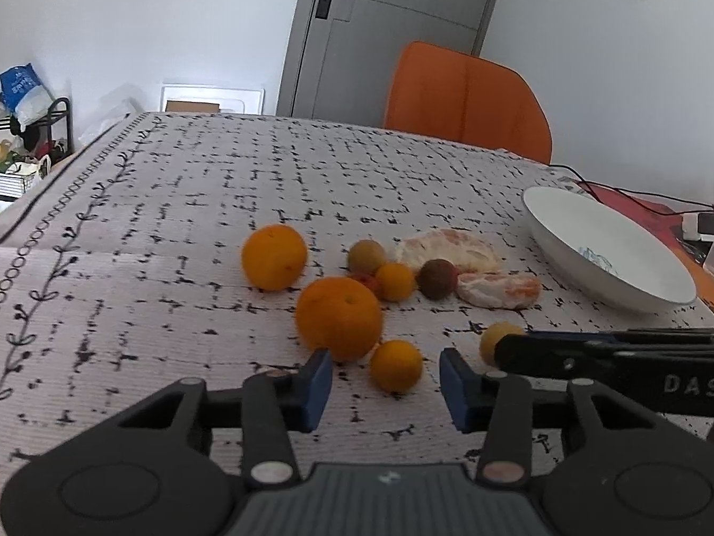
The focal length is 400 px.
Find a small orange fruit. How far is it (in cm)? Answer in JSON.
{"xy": [337, 312], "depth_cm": 17.5}
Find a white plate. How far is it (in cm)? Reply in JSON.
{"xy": [614, 259], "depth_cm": 37.9}
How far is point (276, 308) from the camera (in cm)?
21.0
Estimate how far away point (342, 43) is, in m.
1.512
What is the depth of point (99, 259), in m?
0.193
